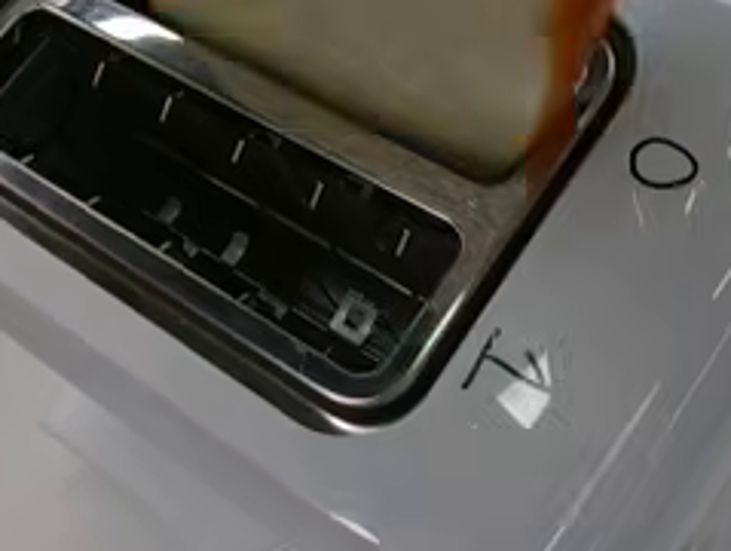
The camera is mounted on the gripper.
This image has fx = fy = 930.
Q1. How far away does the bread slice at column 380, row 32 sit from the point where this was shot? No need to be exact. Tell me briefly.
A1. The z-distance from the camera to the bread slice at column 380, row 32 is 8 inches.

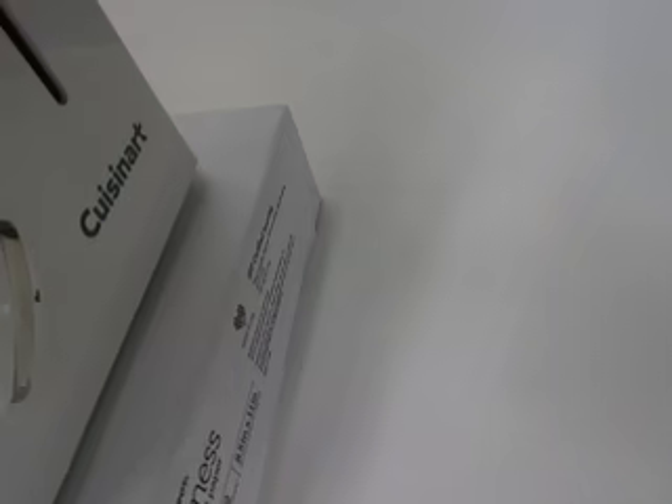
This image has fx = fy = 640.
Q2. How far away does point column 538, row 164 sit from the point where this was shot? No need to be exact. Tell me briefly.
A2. The z-distance from the camera to point column 538, row 164 is 11 inches.

